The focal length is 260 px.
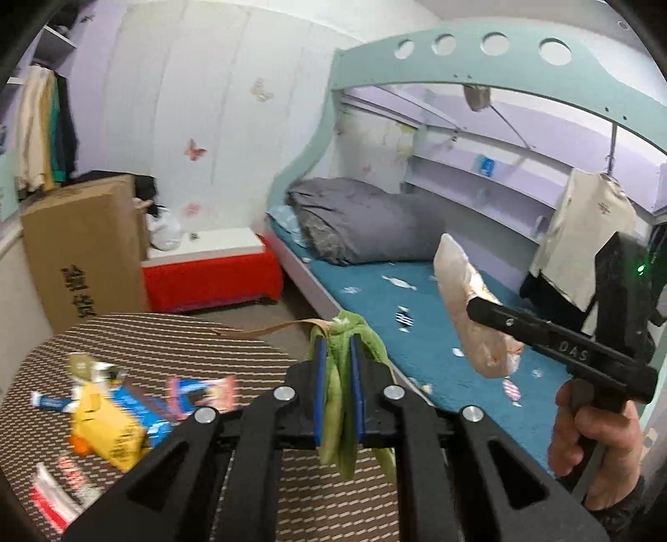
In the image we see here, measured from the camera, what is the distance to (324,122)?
1.43m

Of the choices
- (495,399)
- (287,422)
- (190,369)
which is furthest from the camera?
(495,399)

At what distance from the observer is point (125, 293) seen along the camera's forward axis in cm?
70.7

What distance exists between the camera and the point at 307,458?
22.1 cm

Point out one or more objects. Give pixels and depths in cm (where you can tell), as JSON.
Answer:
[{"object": "round dotted table", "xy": [176, 345], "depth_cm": 30.9}, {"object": "teal sheet", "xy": [396, 312], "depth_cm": 99.2}, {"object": "pink wrapper", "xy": [200, 388], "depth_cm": 24.5}, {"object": "yellow packet", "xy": [104, 425]}, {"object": "red-sided step", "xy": [209, 271], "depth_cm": 120.6}, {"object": "green leaf", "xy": [336, 409], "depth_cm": 9.6}]

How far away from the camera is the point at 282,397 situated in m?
0.08

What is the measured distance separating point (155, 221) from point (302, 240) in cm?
80.5

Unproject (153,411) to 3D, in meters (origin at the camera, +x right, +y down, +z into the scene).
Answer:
(-0.203, 0.148, 0.203)

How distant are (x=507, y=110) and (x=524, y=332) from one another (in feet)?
5.91

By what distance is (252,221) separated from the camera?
157.4 cm

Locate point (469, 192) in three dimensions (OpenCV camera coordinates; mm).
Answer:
(943, -604, 1550)

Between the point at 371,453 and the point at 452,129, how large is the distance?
2.08 metres

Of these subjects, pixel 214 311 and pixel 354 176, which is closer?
pixel 214 311

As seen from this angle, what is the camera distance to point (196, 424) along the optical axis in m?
0.06

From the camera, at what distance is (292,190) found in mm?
1511

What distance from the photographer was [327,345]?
0.12 meters

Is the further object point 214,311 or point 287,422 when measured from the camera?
point 214,311

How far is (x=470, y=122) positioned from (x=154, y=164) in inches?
81.99
